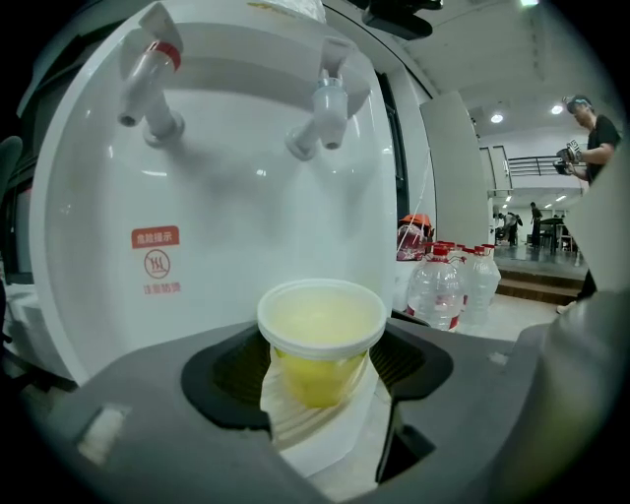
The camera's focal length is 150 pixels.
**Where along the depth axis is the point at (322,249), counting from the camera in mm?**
127 millimeters

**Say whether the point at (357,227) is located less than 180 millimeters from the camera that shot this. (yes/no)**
yes

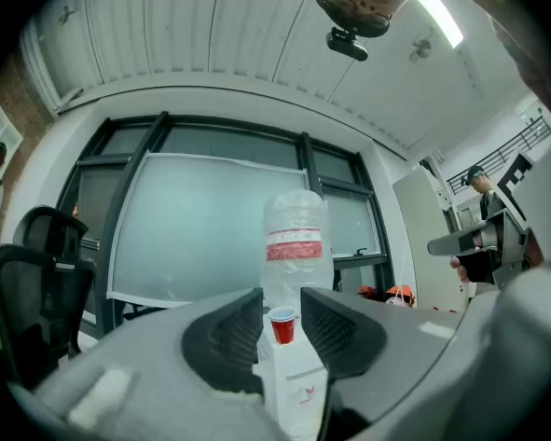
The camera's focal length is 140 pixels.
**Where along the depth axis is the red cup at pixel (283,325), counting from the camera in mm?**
297 millimeters

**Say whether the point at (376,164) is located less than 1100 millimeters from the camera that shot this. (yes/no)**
no

